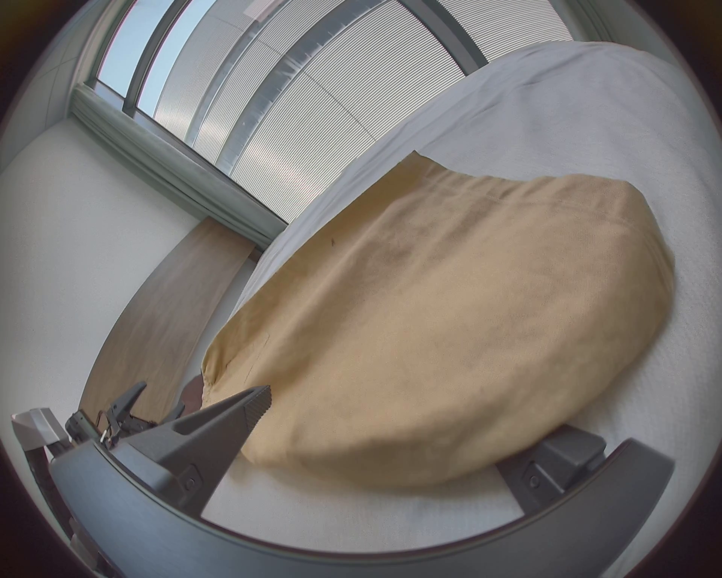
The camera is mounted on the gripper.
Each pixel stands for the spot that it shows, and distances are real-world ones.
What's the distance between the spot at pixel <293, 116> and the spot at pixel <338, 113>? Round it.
23 centimeters.
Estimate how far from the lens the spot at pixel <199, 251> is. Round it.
92 centimeters.
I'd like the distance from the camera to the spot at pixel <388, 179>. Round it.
19 centimeters.
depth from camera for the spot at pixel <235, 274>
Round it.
103 centimeters.
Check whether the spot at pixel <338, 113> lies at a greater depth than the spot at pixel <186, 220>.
No.
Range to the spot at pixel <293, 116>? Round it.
77 centimeters.
